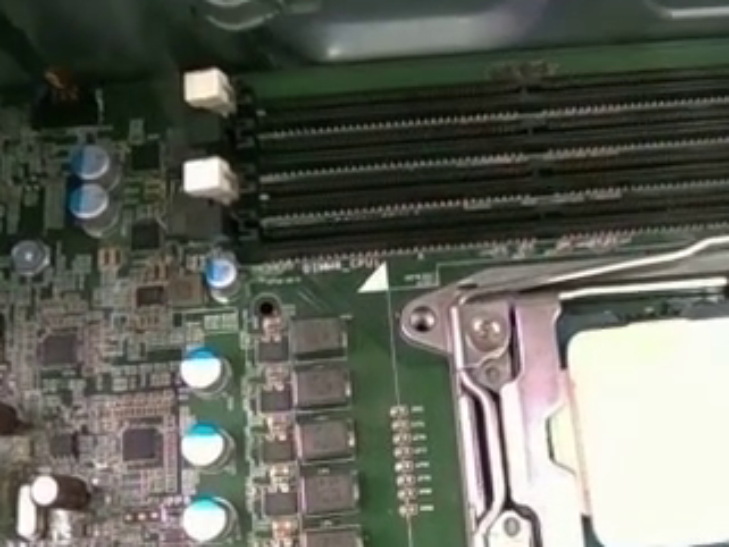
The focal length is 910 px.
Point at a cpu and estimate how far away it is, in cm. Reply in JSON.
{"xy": [686, 423], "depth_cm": 17.5}
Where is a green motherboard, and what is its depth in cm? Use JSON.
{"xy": [103, 371], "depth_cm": 18.4}
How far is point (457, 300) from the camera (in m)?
0.186
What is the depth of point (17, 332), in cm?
18.6
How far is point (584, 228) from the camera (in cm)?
19.4
